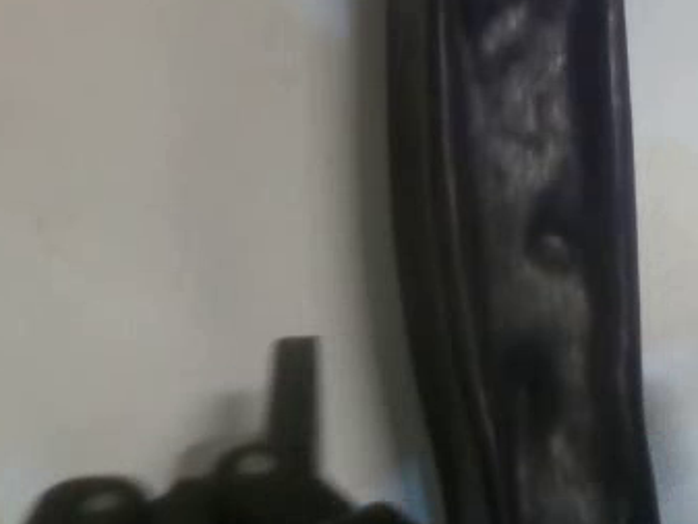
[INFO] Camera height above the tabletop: 8.8 inches
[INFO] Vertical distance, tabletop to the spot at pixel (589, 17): 1.3 inches
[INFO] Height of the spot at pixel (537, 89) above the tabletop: 1.3 inches
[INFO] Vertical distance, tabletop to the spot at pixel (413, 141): 1.0 inches
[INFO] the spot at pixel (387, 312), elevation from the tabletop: 0.0 inches
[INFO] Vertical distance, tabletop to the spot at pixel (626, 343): 1.3 inches
